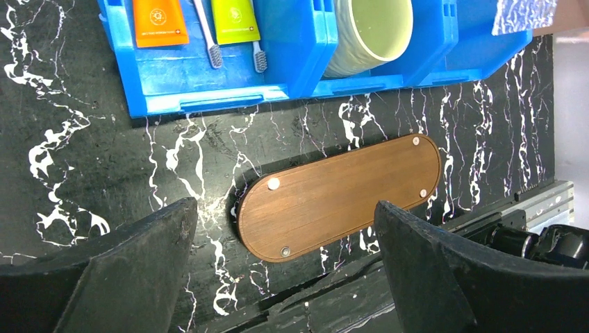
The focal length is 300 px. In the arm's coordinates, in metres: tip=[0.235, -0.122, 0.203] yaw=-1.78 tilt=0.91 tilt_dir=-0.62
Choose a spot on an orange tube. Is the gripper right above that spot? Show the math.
Orange tube: pixel (160, 26)
Spot straight below the gripper: (205, 176)
Gap right in the picture ≈ -0.042 m
Gap up in the picture ≈ 0.140 m
Picture right, in the arm's axes = (cos(yaw), sin(yaw)) = (cos(-1.78), sin(-1.78)) = (-0.208, -0.978)
Picture up, in the arm's axes = (-sin(yaw), cos(yaw)) = (0.978, -0.208)
Move = gap right × picture right + gap up × picture up = -0.042 × (-0.208, -0.978) + 0.140 × (0.978, -0.208) = (0.146, 0.012) m
New position = tip + move = (0.235, -0.122) + (0.146, 0.012) = (0.381, -0.110) m
Distance to move = √(0.146² + 0.012²) = 0.146 m
Lined up (within 0.02 m)? 0.146 ≥ 0.02, so no
